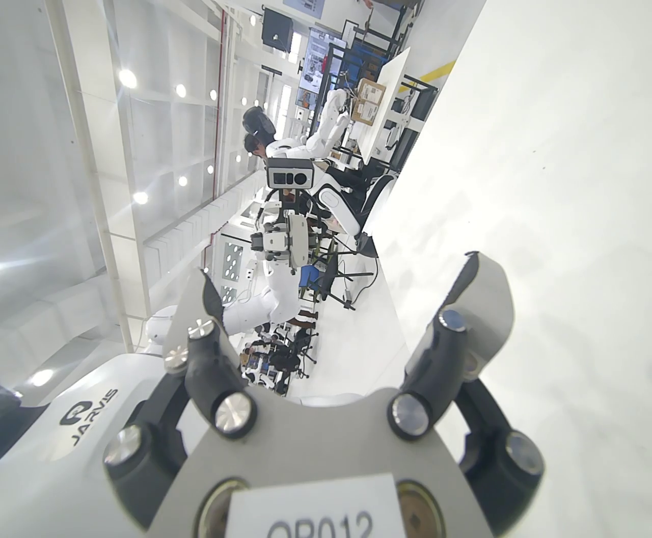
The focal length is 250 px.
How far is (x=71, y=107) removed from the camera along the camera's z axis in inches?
94.62

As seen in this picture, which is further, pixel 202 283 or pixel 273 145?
pixel 273 145

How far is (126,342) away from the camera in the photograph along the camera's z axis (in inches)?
155.94

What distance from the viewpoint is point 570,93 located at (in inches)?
8.53

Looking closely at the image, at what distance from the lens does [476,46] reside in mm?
409

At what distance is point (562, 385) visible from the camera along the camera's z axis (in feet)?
0.536

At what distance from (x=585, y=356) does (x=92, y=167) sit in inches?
174.22

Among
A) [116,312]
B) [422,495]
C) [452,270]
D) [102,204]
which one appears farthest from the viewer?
[116,312]

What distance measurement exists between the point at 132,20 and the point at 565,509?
4.978 metres

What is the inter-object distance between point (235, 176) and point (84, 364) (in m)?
4.705

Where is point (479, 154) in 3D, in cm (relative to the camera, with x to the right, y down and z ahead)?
(20.5, -14.1, 32.0)

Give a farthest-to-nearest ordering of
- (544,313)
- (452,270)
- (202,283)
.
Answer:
(452,270)
(544,313)
(202,283)

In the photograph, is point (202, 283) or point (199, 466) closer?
point (199, 466)

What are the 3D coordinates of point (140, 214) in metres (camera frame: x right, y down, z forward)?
(-3.200, -0.697, 3.761)

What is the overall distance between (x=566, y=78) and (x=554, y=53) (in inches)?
1.84

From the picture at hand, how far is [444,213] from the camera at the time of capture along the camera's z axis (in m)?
0.362

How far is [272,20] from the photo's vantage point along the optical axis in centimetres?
399.2

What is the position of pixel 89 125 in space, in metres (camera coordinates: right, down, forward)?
(-2.882, -1.558, 2.651)

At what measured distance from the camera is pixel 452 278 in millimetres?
305

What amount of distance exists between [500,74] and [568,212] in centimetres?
26.0

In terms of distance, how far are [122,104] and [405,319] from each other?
13.005 ft

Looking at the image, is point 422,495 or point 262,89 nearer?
point 422,495

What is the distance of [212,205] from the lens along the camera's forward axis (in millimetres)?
5108
